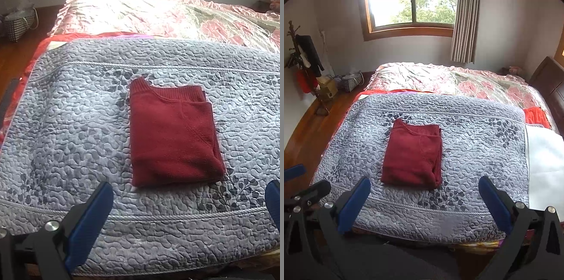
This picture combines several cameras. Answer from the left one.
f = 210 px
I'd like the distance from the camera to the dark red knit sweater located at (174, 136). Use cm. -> Its depth is about 50.2 cm.
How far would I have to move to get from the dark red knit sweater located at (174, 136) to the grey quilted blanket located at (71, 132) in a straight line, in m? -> Best guess: 0.279 m.
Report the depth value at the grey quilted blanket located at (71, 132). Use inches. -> Maybe 21.4 in.
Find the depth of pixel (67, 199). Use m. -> About 0.465 m.
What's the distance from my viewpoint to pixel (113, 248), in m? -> I'd say 0.441 m.
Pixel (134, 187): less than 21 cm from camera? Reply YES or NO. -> NO
